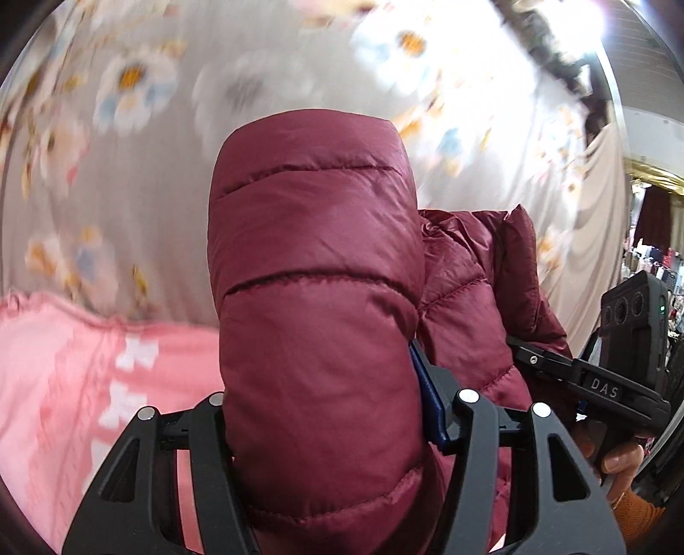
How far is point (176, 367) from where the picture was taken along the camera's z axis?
1.451ft

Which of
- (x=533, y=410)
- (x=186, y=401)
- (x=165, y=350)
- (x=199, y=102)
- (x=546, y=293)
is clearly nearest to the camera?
(x=533, y=410)

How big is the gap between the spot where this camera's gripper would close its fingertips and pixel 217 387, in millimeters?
448

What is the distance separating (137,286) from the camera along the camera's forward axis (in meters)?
0.428

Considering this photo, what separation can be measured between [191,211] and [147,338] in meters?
0.309

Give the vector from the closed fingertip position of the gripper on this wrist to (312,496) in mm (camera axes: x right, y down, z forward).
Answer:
(-9, 31, -72)

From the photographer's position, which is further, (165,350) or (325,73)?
(165,350)

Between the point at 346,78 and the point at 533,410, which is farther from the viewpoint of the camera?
the point at 346,78

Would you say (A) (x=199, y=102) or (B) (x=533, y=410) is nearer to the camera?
(B) (x=533, y=410)

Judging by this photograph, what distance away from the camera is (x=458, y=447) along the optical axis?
62 mm

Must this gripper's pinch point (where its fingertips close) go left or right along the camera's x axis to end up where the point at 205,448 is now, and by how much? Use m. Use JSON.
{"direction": "left", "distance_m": 0.038}

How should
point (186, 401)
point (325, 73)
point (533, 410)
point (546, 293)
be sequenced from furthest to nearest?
point (546, 293) > point (186, 401) > point (325, 73) > point (533, 410)

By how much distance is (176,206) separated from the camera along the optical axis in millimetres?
380

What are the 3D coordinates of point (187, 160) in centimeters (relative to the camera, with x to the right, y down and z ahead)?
(-25.4, -19.1, 34.7)

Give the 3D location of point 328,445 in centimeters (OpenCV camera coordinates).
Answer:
(-0.4, 4.9, 6.5)

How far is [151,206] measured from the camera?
36.0cm

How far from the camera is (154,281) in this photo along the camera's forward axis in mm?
438

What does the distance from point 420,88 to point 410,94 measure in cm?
3.7

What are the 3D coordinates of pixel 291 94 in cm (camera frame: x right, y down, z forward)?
(-8.2, -29.8, 34.7)

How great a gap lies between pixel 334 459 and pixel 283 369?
3.2 centimetres

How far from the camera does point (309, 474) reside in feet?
0.201

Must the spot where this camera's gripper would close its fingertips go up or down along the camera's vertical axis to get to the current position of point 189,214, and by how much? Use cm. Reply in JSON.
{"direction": "up", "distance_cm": 14.3}

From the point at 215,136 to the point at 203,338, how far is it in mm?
427

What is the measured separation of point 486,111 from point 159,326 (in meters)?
0.975

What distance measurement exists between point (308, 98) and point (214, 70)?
169 millimetres

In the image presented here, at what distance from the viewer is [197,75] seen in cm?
27.6

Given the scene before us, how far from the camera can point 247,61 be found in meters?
0.292
